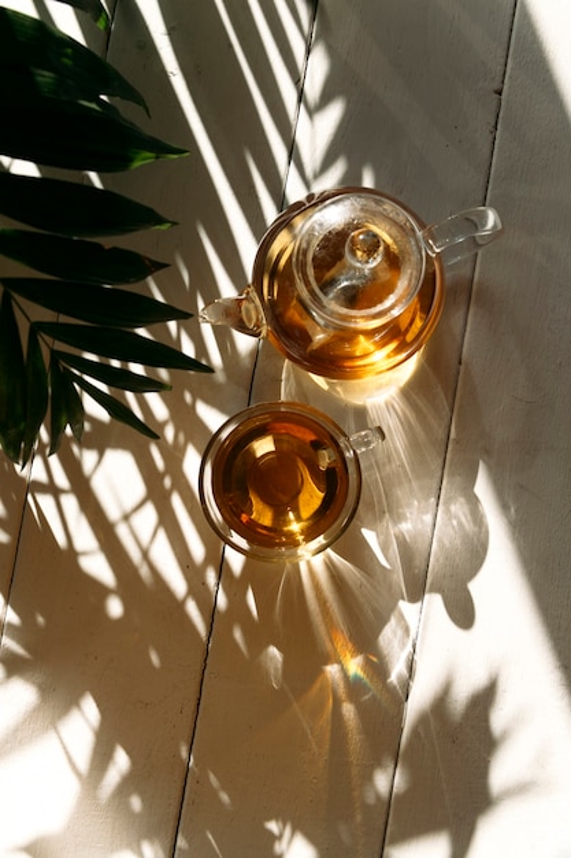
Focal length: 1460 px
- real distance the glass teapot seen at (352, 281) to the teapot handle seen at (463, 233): 0.073 metres
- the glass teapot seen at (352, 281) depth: 0.876 metres
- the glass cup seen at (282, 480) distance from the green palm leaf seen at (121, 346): 0.163 metres
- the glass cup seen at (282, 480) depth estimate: 0.932 metres
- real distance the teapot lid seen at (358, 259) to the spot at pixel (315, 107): 0.141 metres
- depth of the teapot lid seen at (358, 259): 0.867 metres
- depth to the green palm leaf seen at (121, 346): 0.822 metres
